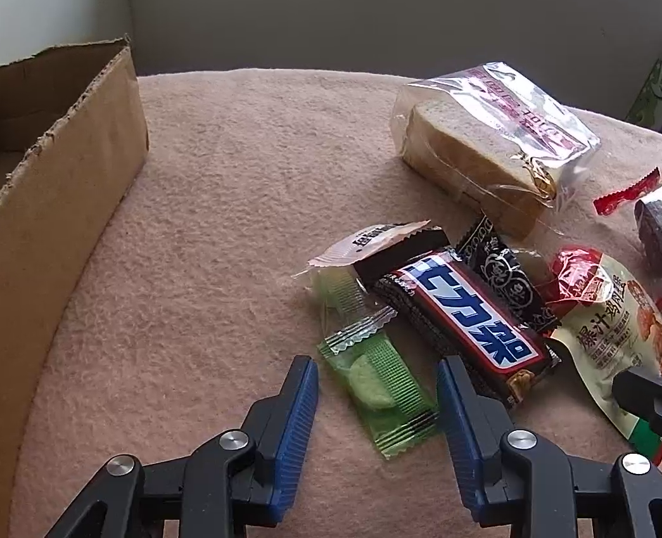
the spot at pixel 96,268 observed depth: 0.145 meters.
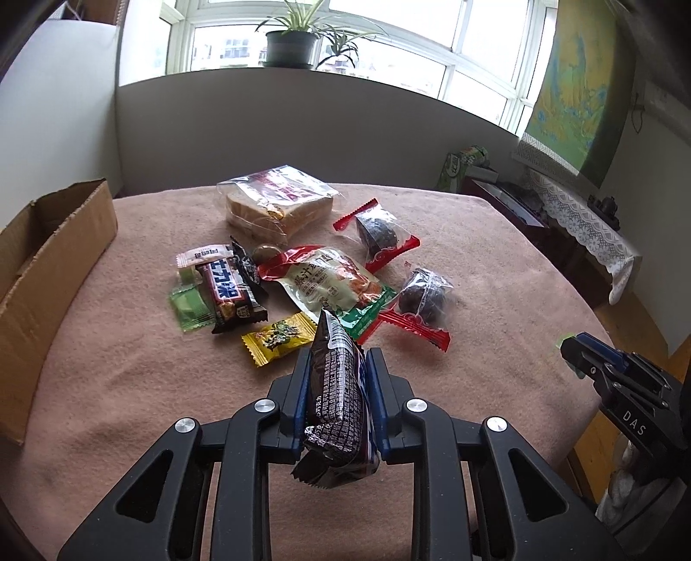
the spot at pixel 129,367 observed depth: 0.124 meters.
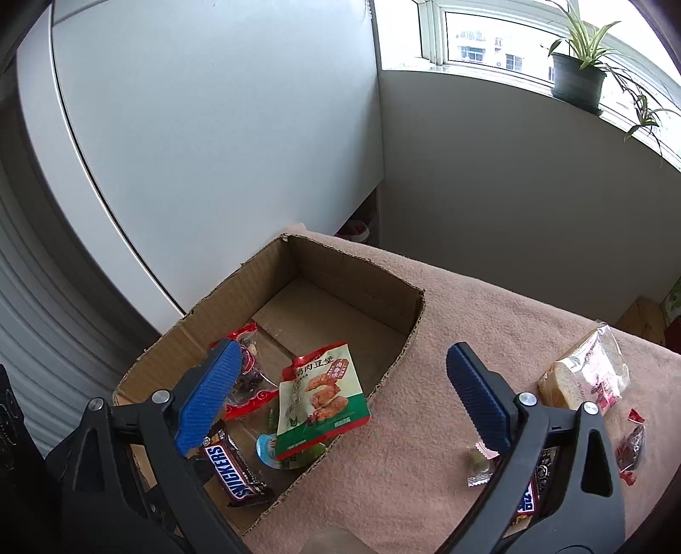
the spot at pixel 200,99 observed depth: 0.211 meters.
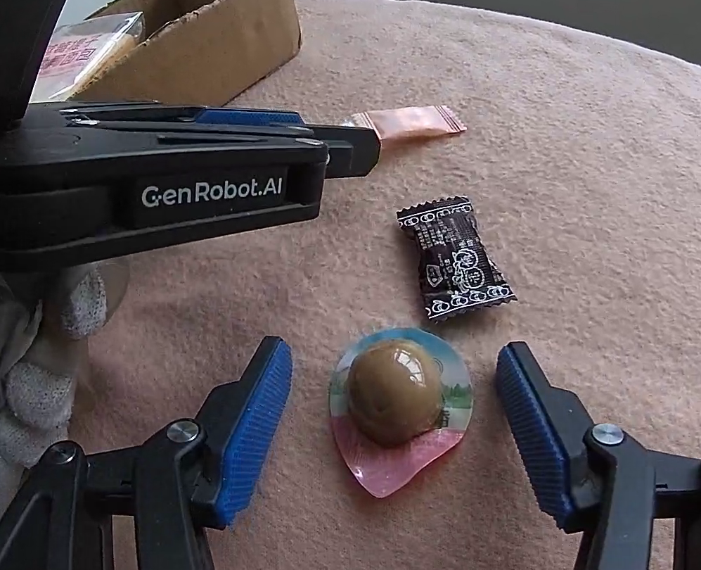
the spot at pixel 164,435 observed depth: 0.076 meters.
